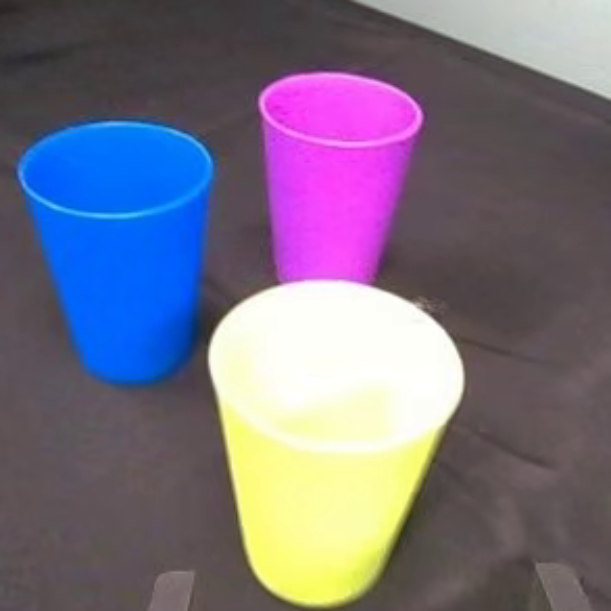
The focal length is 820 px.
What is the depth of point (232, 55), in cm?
55.7
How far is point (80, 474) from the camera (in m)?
0.277
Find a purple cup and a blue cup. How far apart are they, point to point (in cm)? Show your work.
Purple cup: at (340, 172), depth ≈ 30.5 cm
Blue cup: at (121, 249), depth ≈ 26.0 cm
Gap across the image ≈ 7.8 cm
Depth gap = 30.5 - 26.0 = 4.5 cm
Straight-line distance = √(gap across the image² + depth gap²) = √(7.8² + 4.5²) = 9.0 cm
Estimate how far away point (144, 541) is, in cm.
25.9
